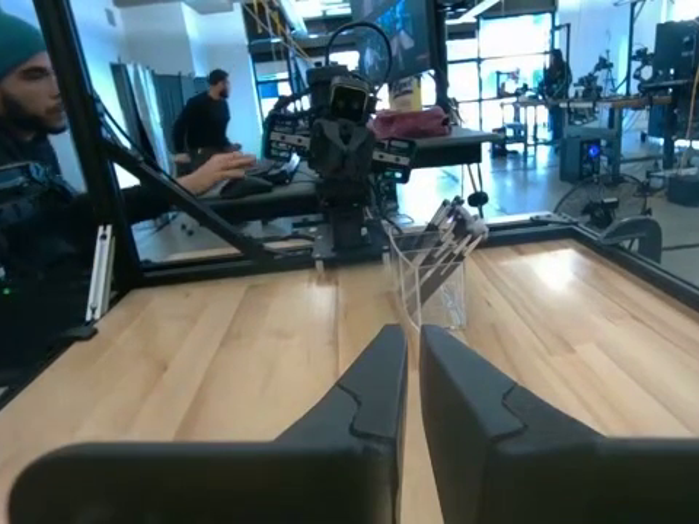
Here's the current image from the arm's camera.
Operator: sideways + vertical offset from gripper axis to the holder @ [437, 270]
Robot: Right by 0.06 m, down by 0.13 m.
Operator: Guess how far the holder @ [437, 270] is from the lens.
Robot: 0.51 m.
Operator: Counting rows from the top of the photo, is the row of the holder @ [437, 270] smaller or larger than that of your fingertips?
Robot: Smaller.
